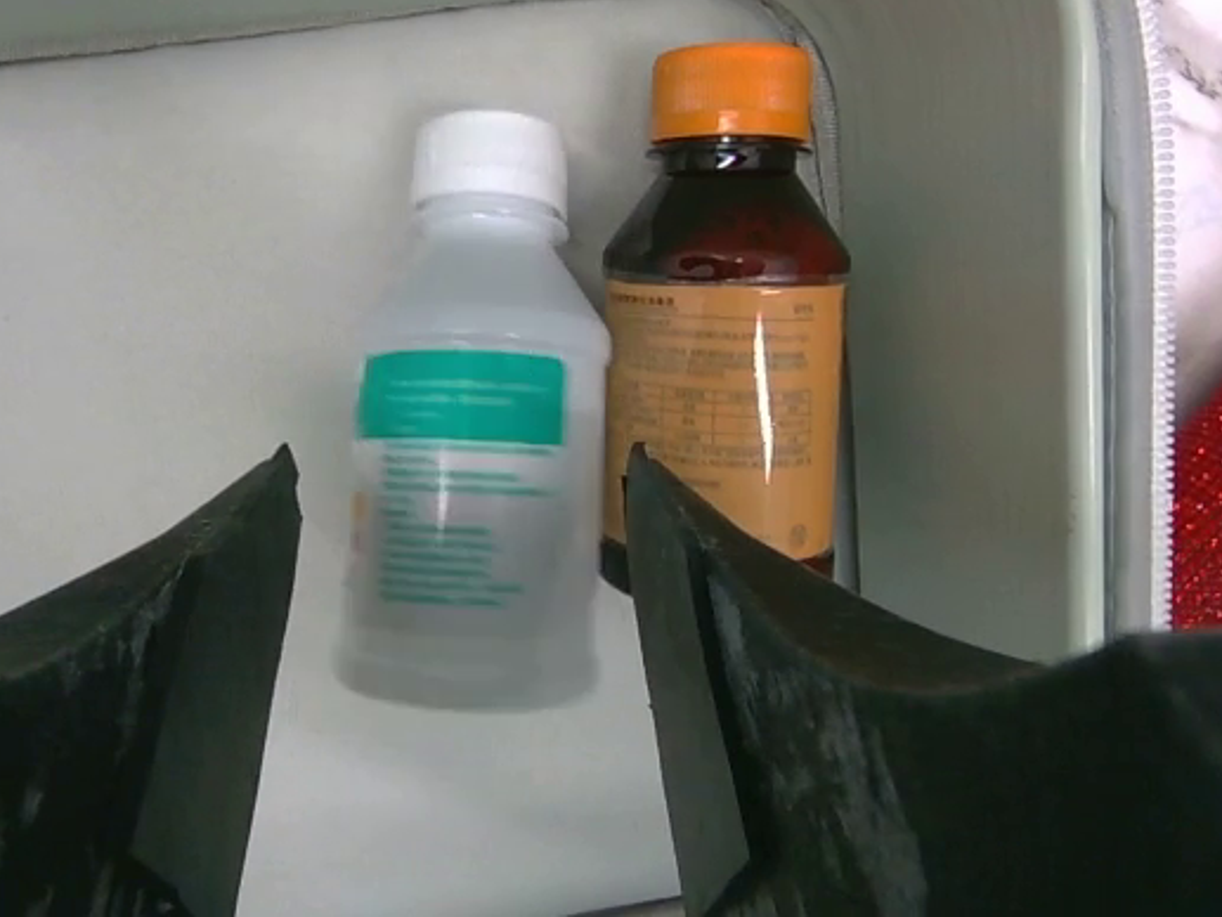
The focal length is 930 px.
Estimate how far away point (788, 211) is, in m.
0.16
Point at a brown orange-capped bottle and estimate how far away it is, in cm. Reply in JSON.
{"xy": [724, 265], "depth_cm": 15.5}
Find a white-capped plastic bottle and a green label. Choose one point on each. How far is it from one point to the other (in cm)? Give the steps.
White-capped plastic bottle: pixel (483, 374), depth ≈ 15.3 cm
Green label: pixel (421, 395), depth ≈ 15.6 cm
Difference in the image plane ≈ 1.1 cm
Depth difference = 15.6 - 15.3 = 0.3 cm
Total distance = sqrt(difference in the image plane^2 + depth difference^2) = sqrt(1.1^2 + 0.3^2) = 1.1 cm
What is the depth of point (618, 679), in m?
0.21
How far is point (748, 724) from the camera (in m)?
0.08
